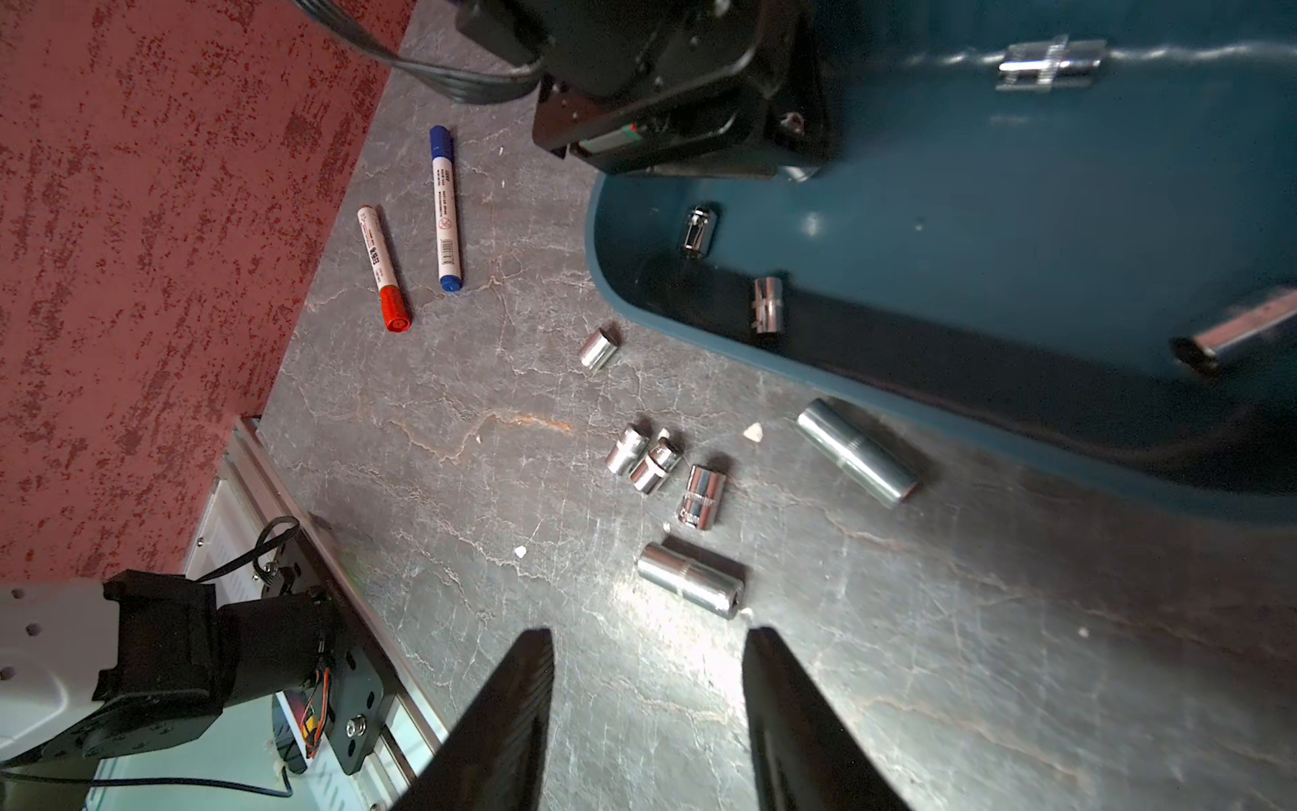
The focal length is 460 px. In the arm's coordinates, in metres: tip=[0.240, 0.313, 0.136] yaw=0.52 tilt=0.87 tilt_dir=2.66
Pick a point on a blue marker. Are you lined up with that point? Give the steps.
Blue marker: pixel (445, 209)
Where the gripper would land, going straight down: (794, 586)
Gap right in the image ~ -0.248 m
Gap up in the image ~ 0.247 m
Image right, in the arm's axes = (cos(yaw), sin(yaw)) = (cos(0.52), sin(0.52)) = (0.868, 0.497)
Image up, in the arm's axes = (-sin(yaw), cos(yaw)) = (-0.497, 0.868)
Move = gap right * image right + gap up * image up = -0.248 * (0.868, 0.497) + 0.247 * (-0.497, 0.868) = (-0.338, 0.091) m
Goal = tip + move = (0.240, 0.313) + (-0.338, 0.091) = (-0.098, 0.404) m
Length of the move = sqrt((-0.338)**2 + 0.091**2) = 0.350 m
Lined up (within 0.02 m)? 0.350 >= 0.02, so no
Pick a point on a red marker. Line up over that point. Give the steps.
Red marker: pixel (384, 266)
Where the gripper would land, going straight down: (794, 586)
Gap right in the image ~ -0.327 m
Gap up in the image ~ 0.222 m
Image right, in the arm's axes = (cos(yaw), sin(yaw)) = (cos(0.52), sin(0.52)) = (0.868, 0.497)
Image up, in the arm's axes = (-sin(yaw), cos(yaw)) = (-0.497, 0.868)
Move = gap right * image right + gap up * image up = -0.327 * (0.868, 0.497) + 0.222 * (-0.497, 0.868) = (-0.394, 0.030) m
Goal = tip + move = (0.240, 0.313) + (-0.394, 0.030) = (-0.154, 0.343) m
Length of the move = sqrt((-0.394)**2 + 0.030**2) = 0.395 m
Lined up already (within 0.02 m)? 0.395 >= 0.02, so no
